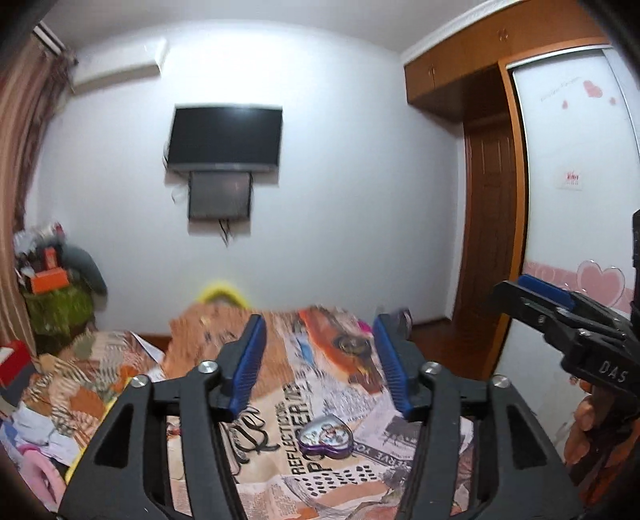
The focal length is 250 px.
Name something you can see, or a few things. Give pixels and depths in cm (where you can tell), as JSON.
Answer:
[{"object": "mounted TV", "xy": [226, 138], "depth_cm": 131.2}, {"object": "patterned bedspread", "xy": [280, 452], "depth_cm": 33.1}, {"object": "orange box", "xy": [48, 280]}, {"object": "picture lid", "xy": [327, 439], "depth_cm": 36.0}]

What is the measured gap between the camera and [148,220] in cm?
128.8

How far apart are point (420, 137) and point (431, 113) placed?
331mm

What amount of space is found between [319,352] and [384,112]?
180.4cm

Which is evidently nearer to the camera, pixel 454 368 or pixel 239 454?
pixel 239 454

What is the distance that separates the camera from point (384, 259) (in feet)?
6.21

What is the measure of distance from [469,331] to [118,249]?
2928 millimetres

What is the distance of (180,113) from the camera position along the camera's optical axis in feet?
3.84

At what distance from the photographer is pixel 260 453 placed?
0.33 metres

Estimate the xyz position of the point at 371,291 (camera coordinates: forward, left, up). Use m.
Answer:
(1.909, -0.405, -0.263)

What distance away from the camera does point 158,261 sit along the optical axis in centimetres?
135.1

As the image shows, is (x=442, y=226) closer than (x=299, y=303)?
No

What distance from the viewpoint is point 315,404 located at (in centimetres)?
47.8

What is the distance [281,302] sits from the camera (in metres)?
1.68

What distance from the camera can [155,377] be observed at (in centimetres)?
61.6

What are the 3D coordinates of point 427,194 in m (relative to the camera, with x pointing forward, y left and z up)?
(1.934, -0.925, 0.547)

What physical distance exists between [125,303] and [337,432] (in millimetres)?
1663

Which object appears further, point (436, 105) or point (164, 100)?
point (436, 105)
